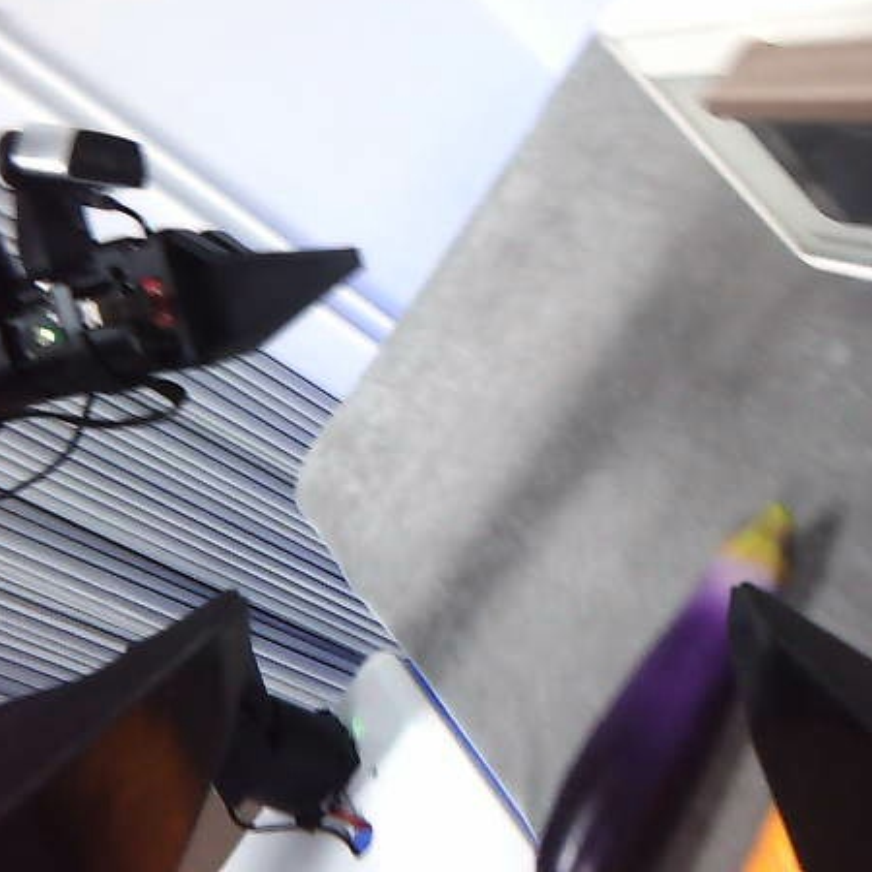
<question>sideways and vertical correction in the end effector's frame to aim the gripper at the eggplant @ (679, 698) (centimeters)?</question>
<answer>8.4 right and 18.9 down</answer>
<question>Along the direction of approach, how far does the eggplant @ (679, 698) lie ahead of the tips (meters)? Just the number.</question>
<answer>0.209</answer>
